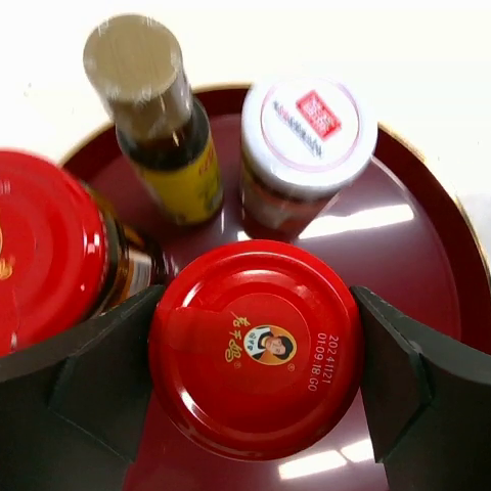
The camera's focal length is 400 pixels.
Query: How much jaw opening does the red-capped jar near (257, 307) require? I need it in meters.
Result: 0.063 meters
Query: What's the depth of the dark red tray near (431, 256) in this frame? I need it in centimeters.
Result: 27.4 centimeters
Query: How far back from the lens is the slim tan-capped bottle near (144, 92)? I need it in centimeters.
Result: 11.3 centimeters
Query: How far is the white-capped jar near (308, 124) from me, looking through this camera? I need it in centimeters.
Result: 17.6 centimeters
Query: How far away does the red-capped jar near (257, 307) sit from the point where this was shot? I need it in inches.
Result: 4.7 inches
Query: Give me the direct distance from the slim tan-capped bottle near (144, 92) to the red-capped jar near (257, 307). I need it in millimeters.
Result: 70 millimeters
